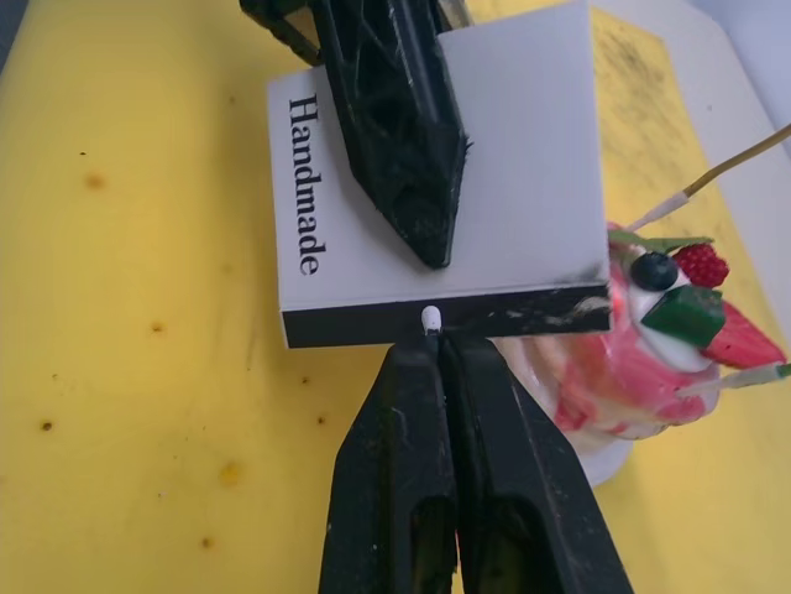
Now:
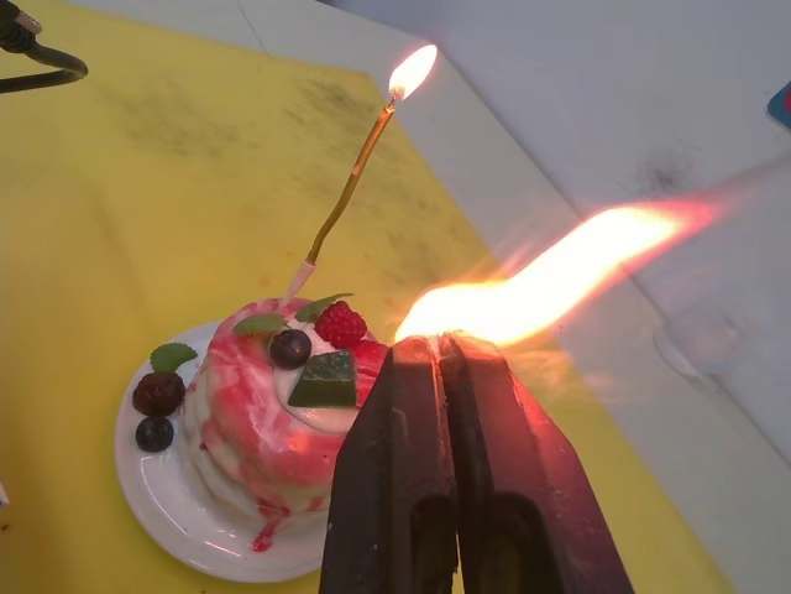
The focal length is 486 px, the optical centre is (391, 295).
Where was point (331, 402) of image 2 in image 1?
[685, 335]
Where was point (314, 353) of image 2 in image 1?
[677, 283]
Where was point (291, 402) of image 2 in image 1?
[644, 322]
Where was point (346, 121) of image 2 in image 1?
[634, 84]
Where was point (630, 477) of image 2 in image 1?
out of view
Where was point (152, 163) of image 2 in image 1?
hidden
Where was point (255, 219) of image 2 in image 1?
hidden
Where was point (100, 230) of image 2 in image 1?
hidden
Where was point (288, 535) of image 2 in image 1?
hidden
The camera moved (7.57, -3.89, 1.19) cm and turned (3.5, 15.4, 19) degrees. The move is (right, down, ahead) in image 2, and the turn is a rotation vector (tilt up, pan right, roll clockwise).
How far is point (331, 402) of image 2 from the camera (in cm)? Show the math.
Match in image 1: (685, 335)
Lens distortion: small
With the camera's turn undone = (685, 335) rotated by (-3.5, -15.4, -19) degrees = (532, 291)
Parallax in x = 532 - 331 = 201 px
Pixels from centre = 532 - 391 = 141 px
Depth = (focal length × move right - pixels from centre × move ahead) / parallax = (486 × 7.57 - 141 × 1.19) / 201 = (3679.02 - 167.79) / 201 = 3511.23 / 201 = 17.5 cm
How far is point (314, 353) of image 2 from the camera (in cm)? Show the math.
Match in image 1: (677, 283)
Lens distortion: small
With the camera's turn undone = (677, 283) rotated by (-3.5, -15.4, -19) degrees = (511, 250)
Parallax in x = 511 - 314 = 197 px
Pixels from centre = 511 - 391 = 120 px
Depth = (focal length × move right - pixels from centre × move ahead) / parallax = (486 × 7.57 - 120 × 1.19) / 197 = (3679.02 - 142.8) / 197 = 3536.22 / 197 = 18.0 cm
